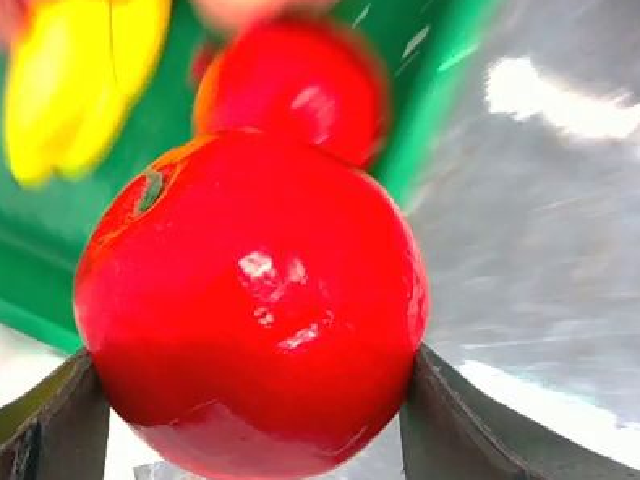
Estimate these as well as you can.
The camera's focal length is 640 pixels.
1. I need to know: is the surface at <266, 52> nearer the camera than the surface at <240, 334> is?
No
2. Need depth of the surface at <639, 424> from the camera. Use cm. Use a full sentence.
From the look of it, the surface at <639, 424> is 31.0 centimetres from the camera.
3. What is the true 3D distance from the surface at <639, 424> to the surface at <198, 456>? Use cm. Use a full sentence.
The direct distance between the surface at <639, 424> and the surface at <198, 456> works out to 25.9 centimetres.
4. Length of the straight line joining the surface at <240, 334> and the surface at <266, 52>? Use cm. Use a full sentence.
The surface at <266, 52> lies at a distance from the surface at <240, 334> of about 15.7 centimetres.
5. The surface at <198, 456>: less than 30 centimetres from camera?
Yes
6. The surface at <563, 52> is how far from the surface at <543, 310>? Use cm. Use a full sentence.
The estimated distance from the surface at <563, 52> to the surface at <543, 310> is 11.6 centimetres.
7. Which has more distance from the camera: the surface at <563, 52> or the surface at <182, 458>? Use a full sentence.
Measured from the camera, the farther of the surface at <182, 458> and the surface at <563, 52> is the surface at <563, 52>.
